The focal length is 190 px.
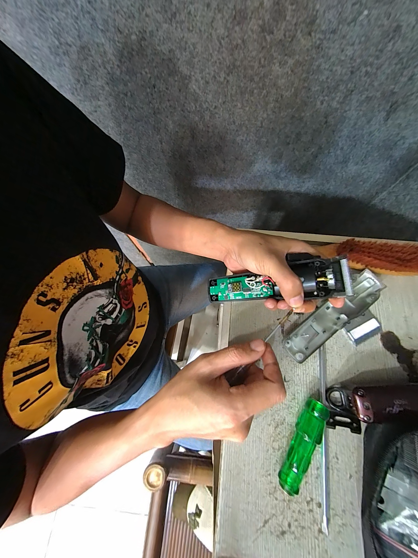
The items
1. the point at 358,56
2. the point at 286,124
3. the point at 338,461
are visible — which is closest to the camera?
the point at 338,461

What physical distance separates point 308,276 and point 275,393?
12.5cm

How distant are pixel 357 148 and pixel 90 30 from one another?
48.7 cm

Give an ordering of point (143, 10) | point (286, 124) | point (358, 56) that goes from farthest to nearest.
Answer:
1. point (286, 124)
2. point (358, 56)
3. point (143, 10)

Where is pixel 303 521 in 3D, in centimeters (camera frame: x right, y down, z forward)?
(9.8, 25.2, 19.7)

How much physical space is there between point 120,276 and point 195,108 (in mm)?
327

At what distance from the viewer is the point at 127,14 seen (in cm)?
24.1

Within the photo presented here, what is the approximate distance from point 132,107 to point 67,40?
100 millimetres

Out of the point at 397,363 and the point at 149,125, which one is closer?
the point at 397,363

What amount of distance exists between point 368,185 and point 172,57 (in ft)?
1.610

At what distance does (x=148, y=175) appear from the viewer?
490 millimetres

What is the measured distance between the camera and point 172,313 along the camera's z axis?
22.97 inches

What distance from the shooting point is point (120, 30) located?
0.255 meters

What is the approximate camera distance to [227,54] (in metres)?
0.270

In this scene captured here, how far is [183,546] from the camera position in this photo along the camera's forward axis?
23.45 inches

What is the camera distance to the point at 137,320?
0.370m

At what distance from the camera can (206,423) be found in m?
0.170

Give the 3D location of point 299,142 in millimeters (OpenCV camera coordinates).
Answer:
(184, -275, 383)

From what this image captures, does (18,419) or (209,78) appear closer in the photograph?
(18,419)

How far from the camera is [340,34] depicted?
0.812ft

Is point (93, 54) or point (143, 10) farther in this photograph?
point (93, 54)

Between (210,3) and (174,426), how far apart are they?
48.0cm

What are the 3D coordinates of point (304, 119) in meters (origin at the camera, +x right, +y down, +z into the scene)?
(0.173, -0.288, 0.343)
